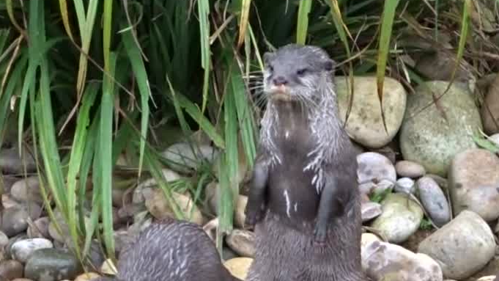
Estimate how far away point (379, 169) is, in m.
3.879
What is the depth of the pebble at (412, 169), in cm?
391.8
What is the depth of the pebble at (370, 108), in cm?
392.6
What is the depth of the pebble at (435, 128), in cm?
396.3
